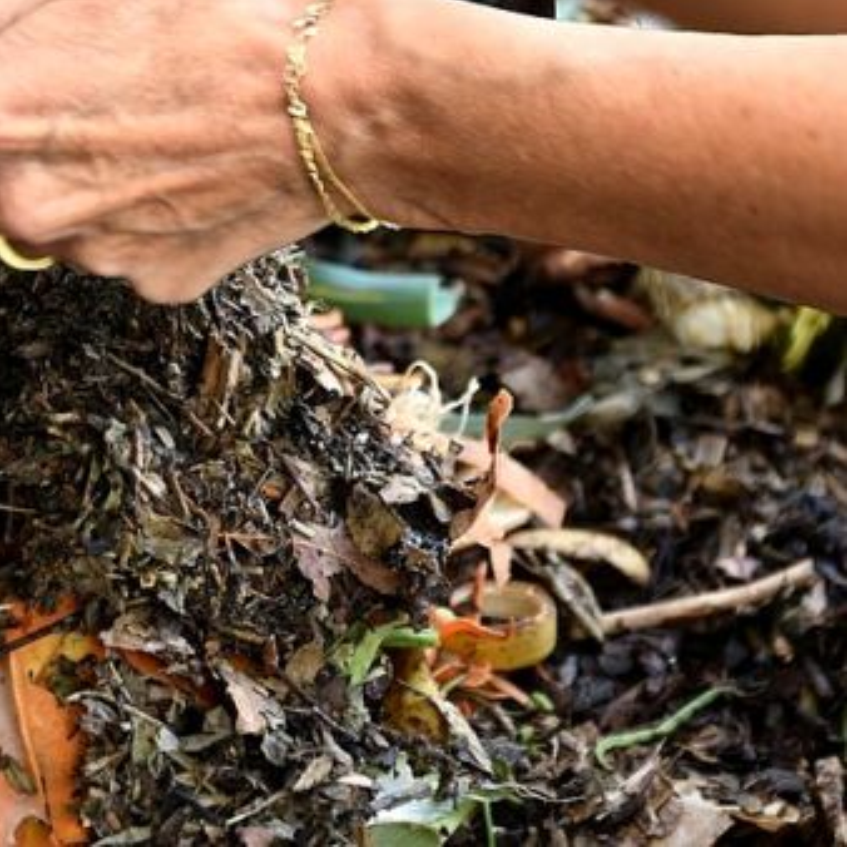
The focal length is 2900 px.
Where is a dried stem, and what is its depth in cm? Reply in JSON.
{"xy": [710, 602], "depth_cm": 88.5}
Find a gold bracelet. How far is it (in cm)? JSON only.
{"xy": [304, 126], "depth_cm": 66.7}
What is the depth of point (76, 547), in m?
0.73
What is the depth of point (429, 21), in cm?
66.5
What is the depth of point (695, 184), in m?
0.65
